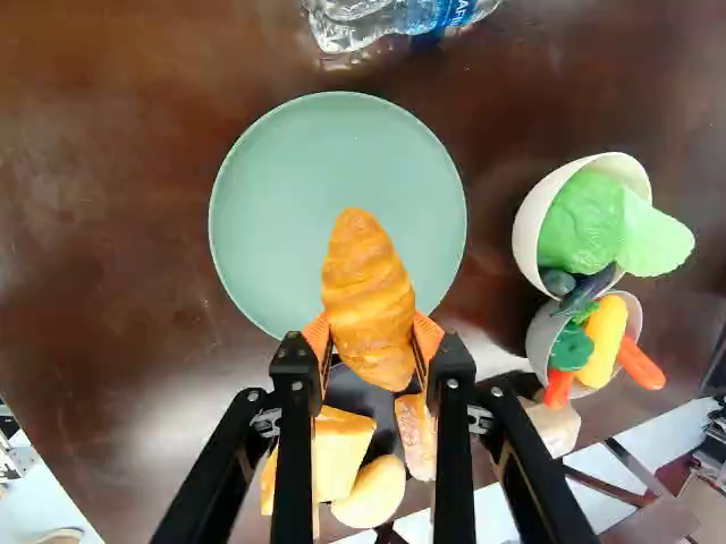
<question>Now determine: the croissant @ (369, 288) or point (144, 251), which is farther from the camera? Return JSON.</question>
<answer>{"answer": "point (144, 251)"}</answer>
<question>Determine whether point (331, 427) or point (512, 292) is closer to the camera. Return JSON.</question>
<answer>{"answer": "point (331, 427)"}</answer>
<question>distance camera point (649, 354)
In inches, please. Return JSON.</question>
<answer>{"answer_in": 20.1}</answer>
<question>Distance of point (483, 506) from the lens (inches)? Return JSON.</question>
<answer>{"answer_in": 69.6}</answer>
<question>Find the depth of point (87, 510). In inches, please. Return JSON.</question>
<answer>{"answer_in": 11.8}</answer>
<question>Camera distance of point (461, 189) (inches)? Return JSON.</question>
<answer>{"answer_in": 11.1}</answer>
